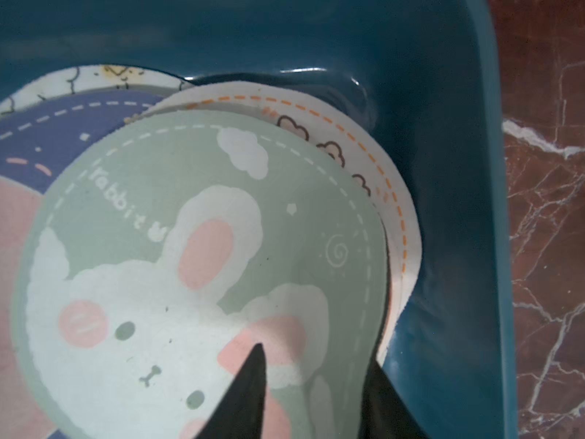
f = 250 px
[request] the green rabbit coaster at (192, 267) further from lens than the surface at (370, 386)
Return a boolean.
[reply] True
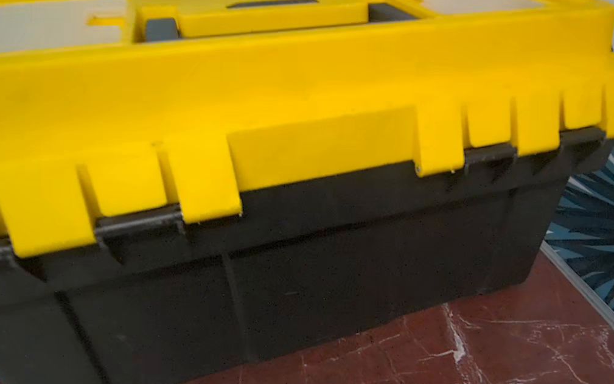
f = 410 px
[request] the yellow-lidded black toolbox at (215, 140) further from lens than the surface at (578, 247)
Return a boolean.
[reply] False
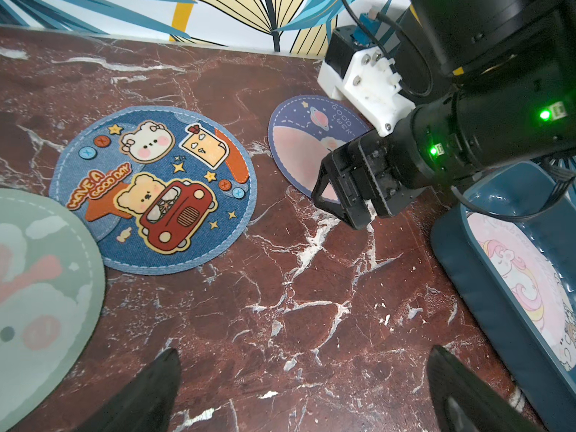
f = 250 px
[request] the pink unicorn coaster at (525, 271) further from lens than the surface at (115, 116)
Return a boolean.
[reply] True
